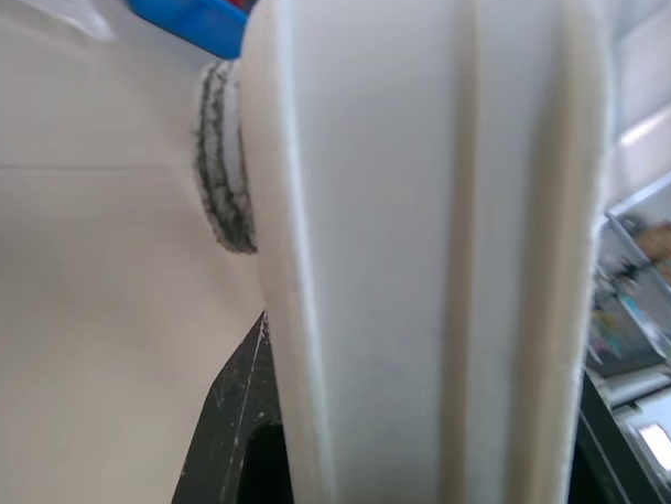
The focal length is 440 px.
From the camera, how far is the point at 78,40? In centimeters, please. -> approximately 31.9 cm
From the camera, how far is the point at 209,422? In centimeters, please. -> approximately 6.3 cm
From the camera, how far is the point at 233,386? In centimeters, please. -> approximately 6.7 cm
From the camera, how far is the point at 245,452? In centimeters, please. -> approximately 5.8 cm
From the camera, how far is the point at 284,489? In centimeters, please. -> approximately 6.2 cm
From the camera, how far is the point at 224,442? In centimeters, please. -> approximately 6.0 cm
